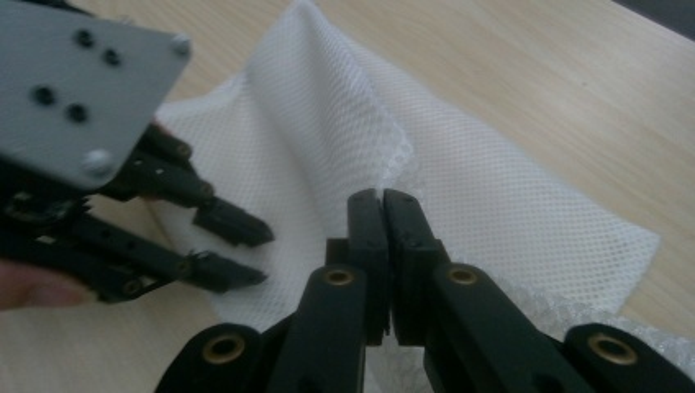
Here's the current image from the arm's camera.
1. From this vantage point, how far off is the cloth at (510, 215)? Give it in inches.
8.7 inches
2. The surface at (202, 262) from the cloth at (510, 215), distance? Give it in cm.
18.0 centimetres
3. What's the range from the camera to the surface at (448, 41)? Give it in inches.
11.3 inches
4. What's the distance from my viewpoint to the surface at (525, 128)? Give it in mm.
250 millimetres
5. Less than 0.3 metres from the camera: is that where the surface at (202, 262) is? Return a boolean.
True
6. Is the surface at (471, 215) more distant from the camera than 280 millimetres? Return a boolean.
False
